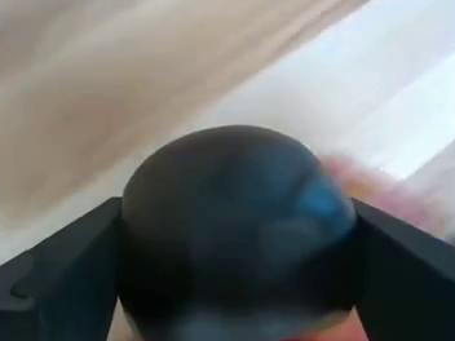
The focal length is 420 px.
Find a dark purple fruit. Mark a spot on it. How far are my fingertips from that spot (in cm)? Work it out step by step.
Where the fingertips would meet: pixel (238, 217), depth ~ 11.0 cm
Dark purple fruit: pixel (235, 235), depth ~ 8.0 cm
Forward = object depth - fingertip depth = 8.0 - 11.0 = -3.0 cm
Right of the fingertips ~ -0.3 cm
Down from the fingertips ~ -0.1 cm
Distance = sqrt(forward**2 + right**2 + down**2) = sqrt((-3.0)**2 + (-0.3)**2 + (-0.1)**2) = 3.0 cm
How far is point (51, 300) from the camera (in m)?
0.061
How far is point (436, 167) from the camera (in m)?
0.214
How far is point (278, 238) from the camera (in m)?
0.081
